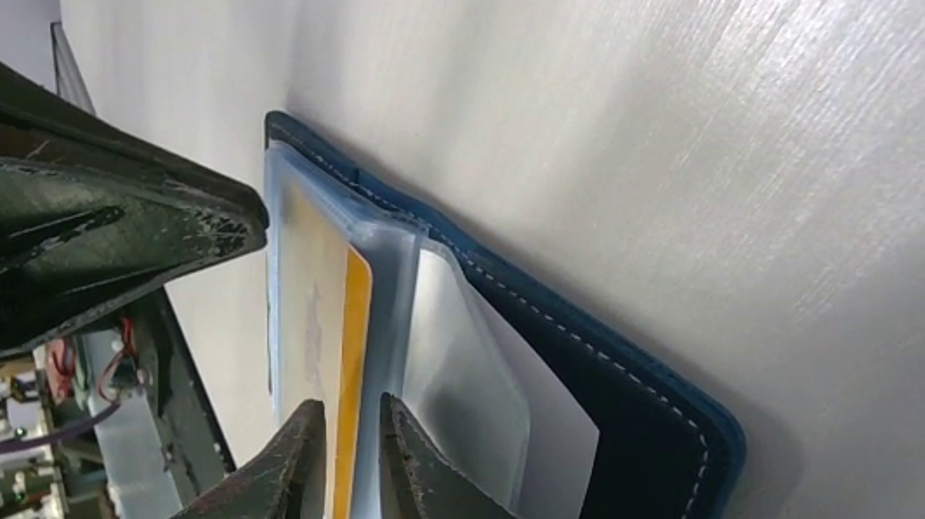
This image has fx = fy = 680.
Seen from the camera, the yellow card at 325,278 lies at a depth of six inches.
Seen from the camera, the card holder at 669,462 lies at a depth of four inches.
With respect to the gripper tips, the lateral displacement of the card holder at 669,462 is two inches to the right.
